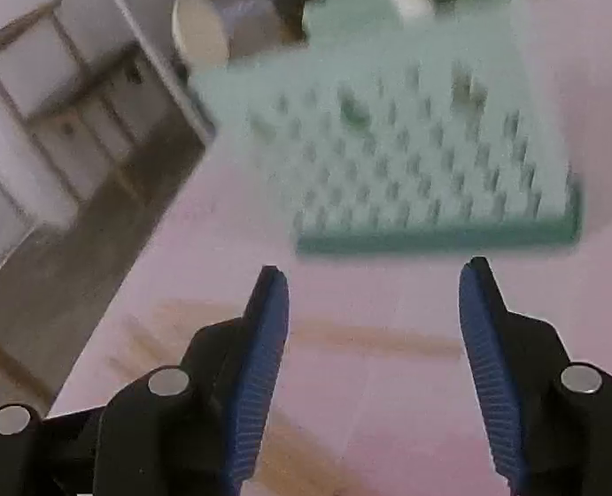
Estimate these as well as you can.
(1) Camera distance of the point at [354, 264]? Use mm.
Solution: About 339 mm
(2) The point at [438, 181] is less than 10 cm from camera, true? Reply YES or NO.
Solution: NO
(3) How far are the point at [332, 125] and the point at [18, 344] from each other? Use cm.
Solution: About 151.1 cm
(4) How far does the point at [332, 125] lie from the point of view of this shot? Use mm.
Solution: About 266 mm
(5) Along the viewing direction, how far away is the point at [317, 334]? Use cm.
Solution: About 31.4 cm
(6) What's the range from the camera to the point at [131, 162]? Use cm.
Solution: About 201.4 cm
